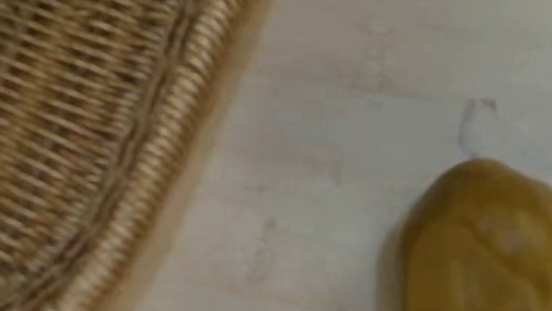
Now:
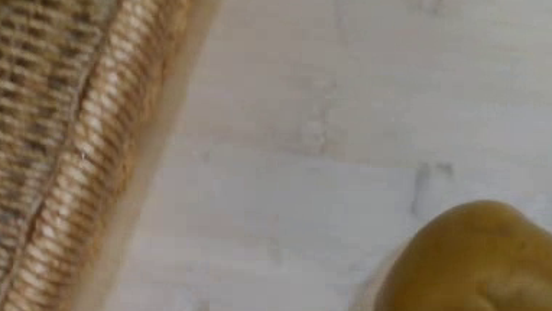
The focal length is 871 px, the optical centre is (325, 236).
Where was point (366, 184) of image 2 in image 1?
[418, 117]
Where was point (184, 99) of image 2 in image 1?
[257, 41]
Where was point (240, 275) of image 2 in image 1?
[304, 195]
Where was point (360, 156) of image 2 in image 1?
[413, 93]
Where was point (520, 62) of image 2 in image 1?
out of view
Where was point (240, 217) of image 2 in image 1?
[305, 145]
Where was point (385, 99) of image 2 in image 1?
[436, 43]
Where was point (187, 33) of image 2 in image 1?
out of view
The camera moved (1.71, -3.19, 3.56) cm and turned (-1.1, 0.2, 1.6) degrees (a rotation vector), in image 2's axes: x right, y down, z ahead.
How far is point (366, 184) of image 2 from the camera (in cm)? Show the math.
In image 1: (418, 117)
Lens distortion: small
With the camera's turn undone = (418, 117) rotated by (1.1, -0.2, -1.6) degrees = (412, 97)
Disparity in y = 97 - 184 = -87 px
Pixels from centre = 97 - 236 = -139 px
Depth = (focal length * move down - pixels from centre * move ahead) / disparity = (871 * (-3.19) - (-139) * 3.56) / (-87) = (-2778.49 - (-494.84)) / (-87) = -2283.65 / (-87) = 26.2 cm
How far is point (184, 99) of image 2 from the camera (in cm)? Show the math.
In image 1: (257, 41)
Lens distortion: small
With the camera's turn undone = (257, 41) rotated by (1.1, -0.2, -1.6) degrees = (248, 25)
Disparity in y = 25 - 99 = -74 px
Pixels from centre = 25 - 236 = -211 px
Depth = (focal length * move down - pixels from centre * move ahead) / disparity = (871 * (-3.19) - (-211) * 3.56) / (-74) = (-2778.49 - (-751.16)) / (-74) = -2027.33 / (-74) = 27.4 cm
